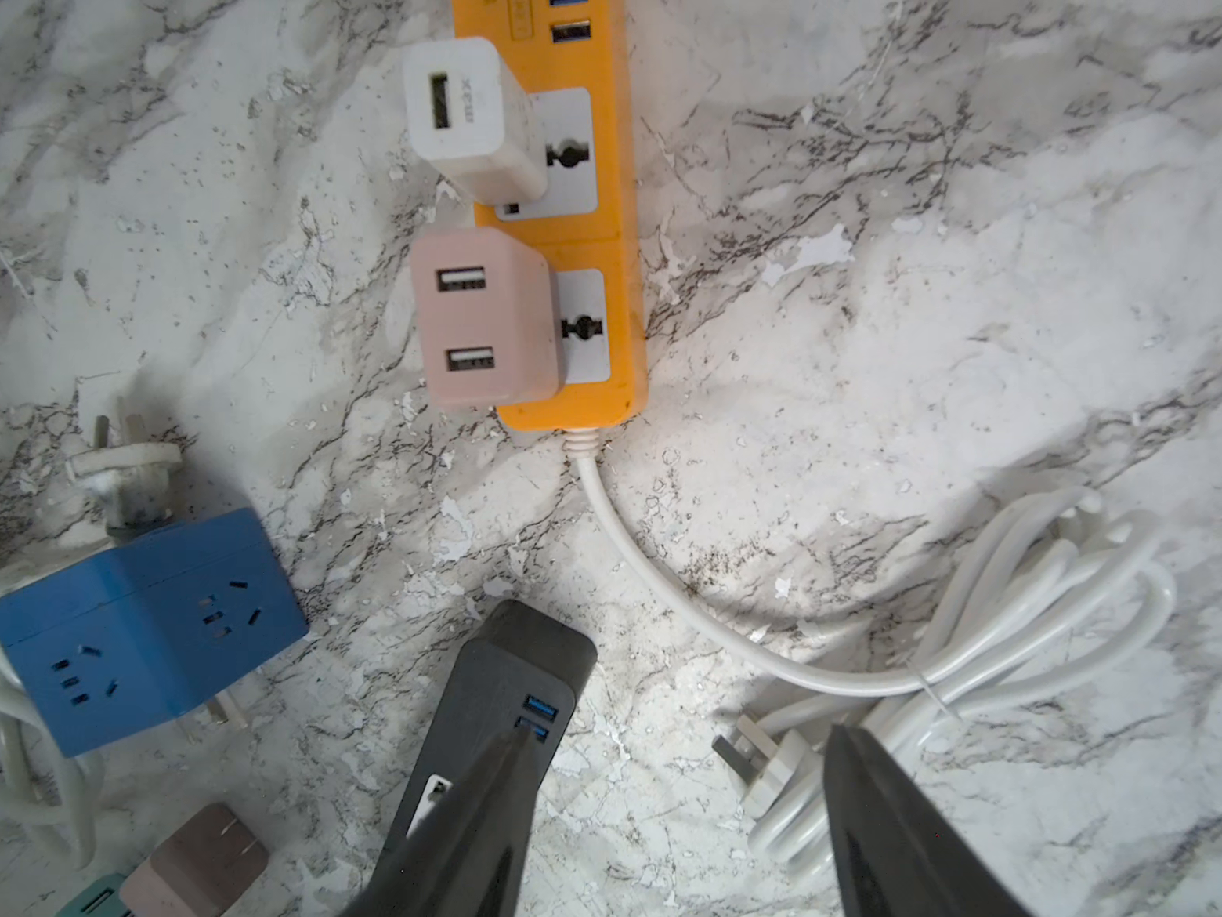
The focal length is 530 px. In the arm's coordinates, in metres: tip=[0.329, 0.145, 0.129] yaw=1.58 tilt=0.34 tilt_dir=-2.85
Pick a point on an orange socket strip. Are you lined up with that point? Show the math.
Orange socket strip: pixel (580, 241)
Spot straight below the gripper: (698, 555)
Gap right in the picture ≈ -0.037 m
Gap up in the picture ≈ 0.106 m
Picture right, in the arm's axes = (cos(yaw), sin(yaw)) = (cos(1.58), sin(1.58)) = (-0.009, 1.000)
Picture up, in the arm's axes = (-sin(yaw), cos(yaw)) = (-1.000, -0.009)
Move = gap right * picture right + gap up * picture up = -0.037 * (-0.009, 1.000) + 0.106 * (-1.000, -0.009) = (-0.106, -0.038) m
Target = tip + move = (0.329, 0.145) + (-0.106, -0.038) = (0.223, 0.107) m
Distance to move = sqrt((-0.106)^2 + (-0.038)^2) = 0.113 m
Lined up (within 0.02 m)? 0.113 >= 0.02, so no
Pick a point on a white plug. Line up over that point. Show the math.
White plug: pixel (476, 130)
Spot straight below the gripper: (698, 555)
Gap right in the picture ≈ -0.055 m
Gap up in the picture ≈ 0.124 m
Picture right, in the arm's axes = (cos(yaw), sin(yaw)) = (cos(1.58), sin(1.58)) = (-0.009, 1.000)
Picture up, in the arm's axes = (-sin(yaw), cos(yaw)) = (-1.000, -0.009)
Move = gap right * picture right + gap up * picture up = -0.055 * (-0.009, 1.000) + 0.124 * (-1.000, -0.009) = (-0.124, -0.056) m
Target = tip + move = (0.329, 0.145) + (-0.124, -0.056) = (0.205, 0.089) m
Distance to move = sqrt((-0.124)^2 + (-0.056)^2) = 0.136 m
Lined up before moving (within 0.02 m)? 0.136 >= 0.02, so no
